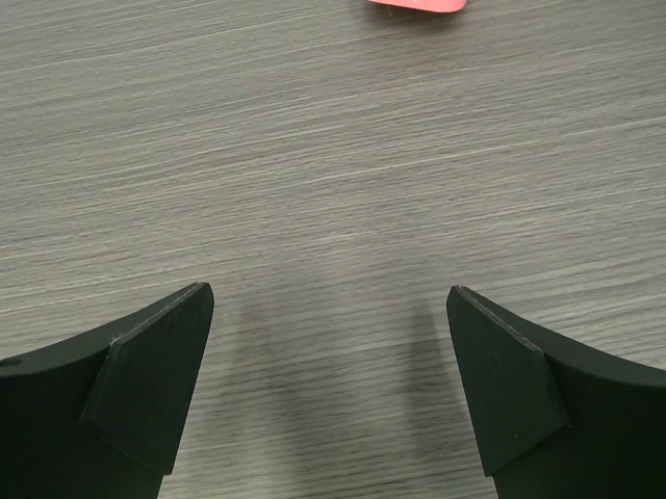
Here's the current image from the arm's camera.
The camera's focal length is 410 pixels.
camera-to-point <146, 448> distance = 101 millimetres
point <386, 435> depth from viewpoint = 163 millimetres
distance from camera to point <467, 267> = 189 millimetres
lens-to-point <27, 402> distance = 63 millimetres
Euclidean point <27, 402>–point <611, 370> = 99 millimetres
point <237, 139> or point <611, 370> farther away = Point <237, 139>
